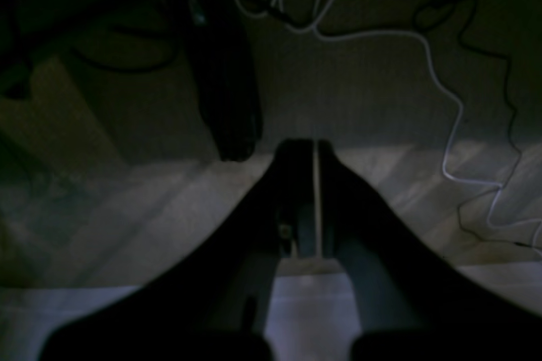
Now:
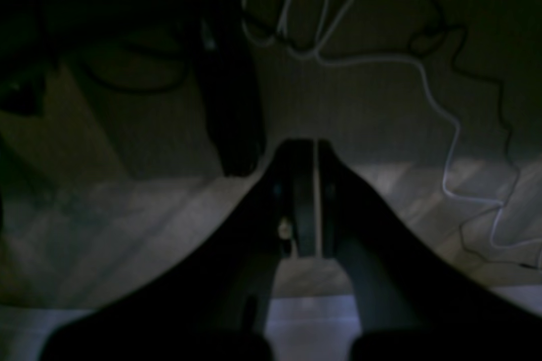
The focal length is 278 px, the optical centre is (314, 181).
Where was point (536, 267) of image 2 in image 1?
[530, 245]
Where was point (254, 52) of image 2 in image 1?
[249, 28]
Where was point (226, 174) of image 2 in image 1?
[222, 158]
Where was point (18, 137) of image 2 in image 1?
[6, 120]
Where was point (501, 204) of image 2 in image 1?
[500, 186]
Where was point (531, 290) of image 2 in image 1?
[525, 268]
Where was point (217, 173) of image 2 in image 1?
[213, 156]
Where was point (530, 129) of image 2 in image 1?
[535, 109]
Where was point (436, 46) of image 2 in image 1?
[442, 21]
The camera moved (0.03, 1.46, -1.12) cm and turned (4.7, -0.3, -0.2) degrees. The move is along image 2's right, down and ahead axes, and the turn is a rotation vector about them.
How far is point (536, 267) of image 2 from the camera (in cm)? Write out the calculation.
In image 1: (530, 245)
Lens distortion: small
With the camera's turn undone = (530, 245) rotated by (-4.7, 0.3, 0.2) degrees = (537, 271)
Parallax in y = 271 - 267 = 4 px, too small to triangulate
Depth ≈ 110.1 cm
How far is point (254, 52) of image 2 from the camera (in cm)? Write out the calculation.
In image 1: (249, 28)
Lens distortion: small
With the camera's turn undone = (249, 28) rotated by (-4.7, 0.3, 0.2) degrees = (254, 56)
Parallax in y = 56 - 52 = 4 px, too small to triangulate
Depth ≈ 57.2 cm
